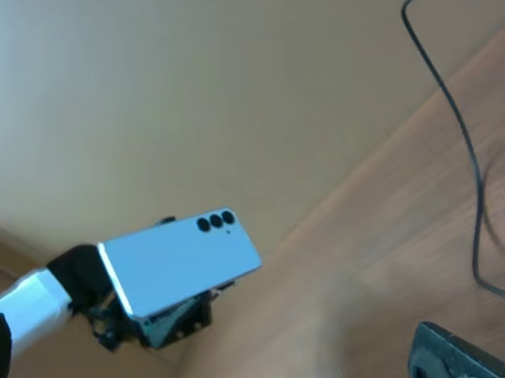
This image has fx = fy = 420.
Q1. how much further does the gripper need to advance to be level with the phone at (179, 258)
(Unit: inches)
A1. 8.9

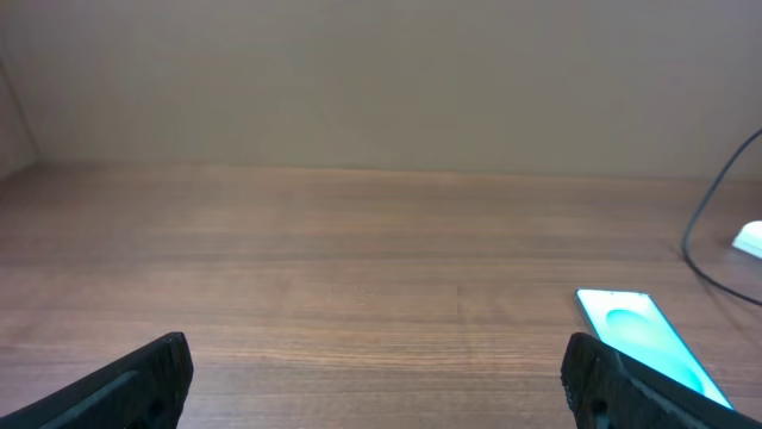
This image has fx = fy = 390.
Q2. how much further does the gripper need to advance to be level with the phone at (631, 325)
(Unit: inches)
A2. 7.4

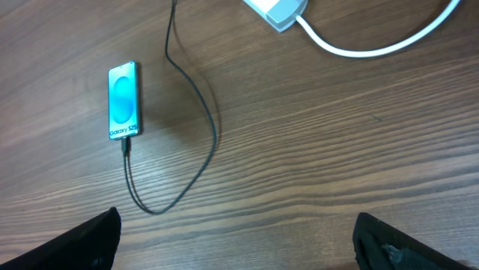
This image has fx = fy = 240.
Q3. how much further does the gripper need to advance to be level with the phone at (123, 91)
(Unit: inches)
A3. 14.8

